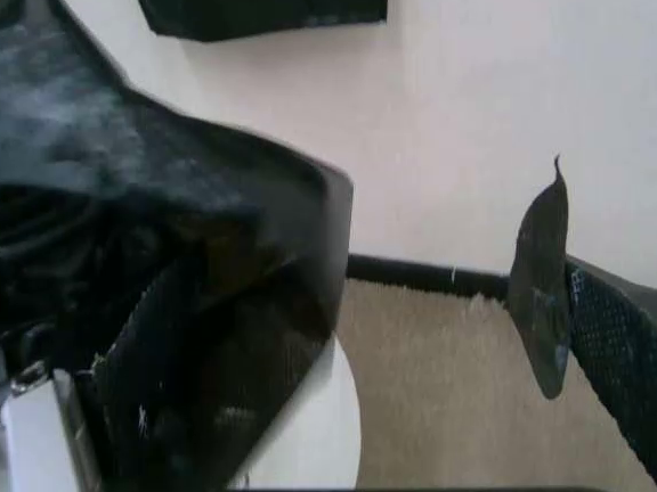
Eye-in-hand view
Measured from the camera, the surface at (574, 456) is 20.5 in away.
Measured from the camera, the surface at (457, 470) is 21.1 in away.
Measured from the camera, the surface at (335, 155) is 22.1 in away.
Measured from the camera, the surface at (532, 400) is 22.3 in away.
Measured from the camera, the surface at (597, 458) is 20.2 in away.
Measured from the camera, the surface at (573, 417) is 21.4 in away.
